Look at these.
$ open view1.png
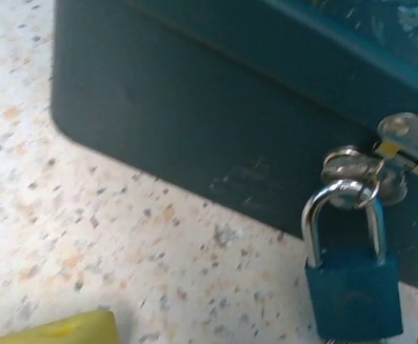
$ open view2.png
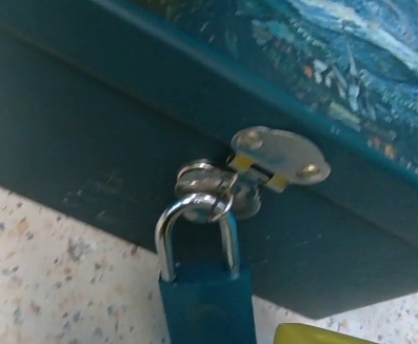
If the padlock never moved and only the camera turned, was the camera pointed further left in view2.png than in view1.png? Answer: no
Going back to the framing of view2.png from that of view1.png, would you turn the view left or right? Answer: right
